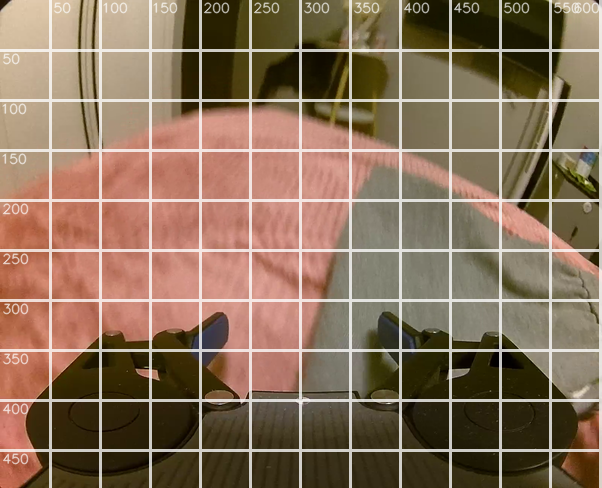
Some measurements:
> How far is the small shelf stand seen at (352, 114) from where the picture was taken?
162.2 cm
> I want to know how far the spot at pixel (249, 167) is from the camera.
39.3 cm
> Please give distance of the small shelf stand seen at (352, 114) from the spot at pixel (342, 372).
174.6 cm
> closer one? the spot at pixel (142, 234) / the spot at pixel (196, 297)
the spot at pixel (196, 297)
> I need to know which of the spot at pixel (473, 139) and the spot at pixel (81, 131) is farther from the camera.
the spot at pixel (473, 139)
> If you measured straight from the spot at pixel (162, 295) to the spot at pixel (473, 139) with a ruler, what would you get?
188.0 cm
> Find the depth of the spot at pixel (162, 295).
21.9 cm
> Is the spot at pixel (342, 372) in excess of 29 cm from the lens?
no
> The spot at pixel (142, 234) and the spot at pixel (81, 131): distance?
102.4 cm
